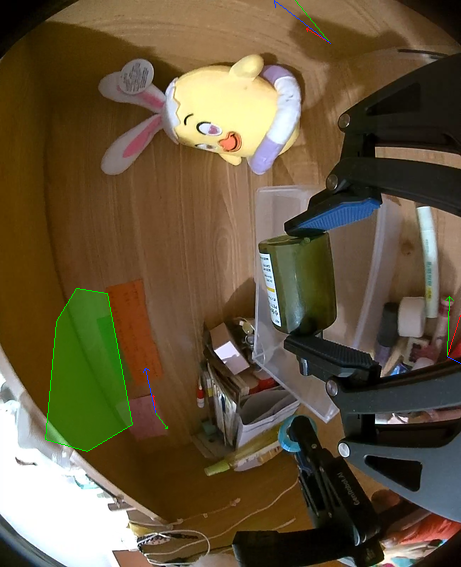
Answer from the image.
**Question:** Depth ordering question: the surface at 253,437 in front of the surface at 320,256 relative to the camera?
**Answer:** No.

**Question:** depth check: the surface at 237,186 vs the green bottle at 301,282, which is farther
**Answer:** the surface at 237,186

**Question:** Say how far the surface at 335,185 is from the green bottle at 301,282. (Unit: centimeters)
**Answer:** Approximately 5.1 centimeters.

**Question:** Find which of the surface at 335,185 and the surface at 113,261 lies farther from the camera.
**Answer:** The surface at 113,261 is the more distant one.

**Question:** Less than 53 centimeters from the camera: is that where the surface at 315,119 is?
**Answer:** Yes.

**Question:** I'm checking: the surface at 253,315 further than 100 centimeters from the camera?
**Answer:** No.

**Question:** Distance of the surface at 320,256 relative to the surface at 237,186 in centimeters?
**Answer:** 31.1 centimeters

